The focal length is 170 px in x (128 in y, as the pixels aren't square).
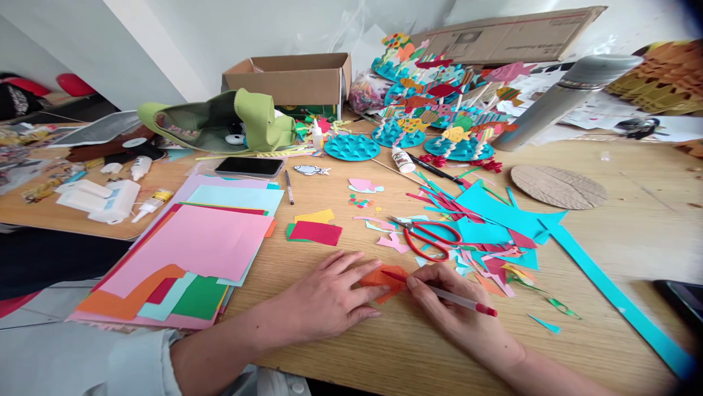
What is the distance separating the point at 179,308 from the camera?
8.10 inches

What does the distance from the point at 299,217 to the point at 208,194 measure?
0.742ft

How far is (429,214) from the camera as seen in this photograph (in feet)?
1.159

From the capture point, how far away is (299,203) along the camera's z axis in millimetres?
348

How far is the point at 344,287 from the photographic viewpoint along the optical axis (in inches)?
8.32

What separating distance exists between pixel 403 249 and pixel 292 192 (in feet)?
0.840

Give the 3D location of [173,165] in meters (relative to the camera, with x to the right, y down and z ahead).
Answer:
(-0.520, -0.125, 0.423)

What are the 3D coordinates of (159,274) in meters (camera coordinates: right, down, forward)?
(-0.308, 0.165, 0.228)

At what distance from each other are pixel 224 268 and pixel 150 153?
1.741 ft

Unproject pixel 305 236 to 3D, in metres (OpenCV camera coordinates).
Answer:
(-0.085, 0.091, 0.301)

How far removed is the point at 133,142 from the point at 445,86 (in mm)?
824

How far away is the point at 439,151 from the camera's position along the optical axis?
18.42 inches

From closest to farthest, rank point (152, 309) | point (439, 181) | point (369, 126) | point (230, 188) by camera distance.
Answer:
point (152, 309)
point (230, 188)
point (439, 181)
point (369, 126)

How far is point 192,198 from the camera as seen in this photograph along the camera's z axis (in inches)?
12.95

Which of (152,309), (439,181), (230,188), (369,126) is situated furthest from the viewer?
(369,126)

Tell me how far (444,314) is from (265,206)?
326mm

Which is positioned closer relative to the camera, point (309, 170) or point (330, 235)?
point (330, 235)

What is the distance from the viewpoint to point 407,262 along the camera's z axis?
0.291m

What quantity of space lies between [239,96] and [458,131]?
17.33 inches

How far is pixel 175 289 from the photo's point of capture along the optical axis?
0.219 metres

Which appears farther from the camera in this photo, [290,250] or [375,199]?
[375,199]

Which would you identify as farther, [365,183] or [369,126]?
[369,126]

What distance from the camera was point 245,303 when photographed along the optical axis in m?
0.228
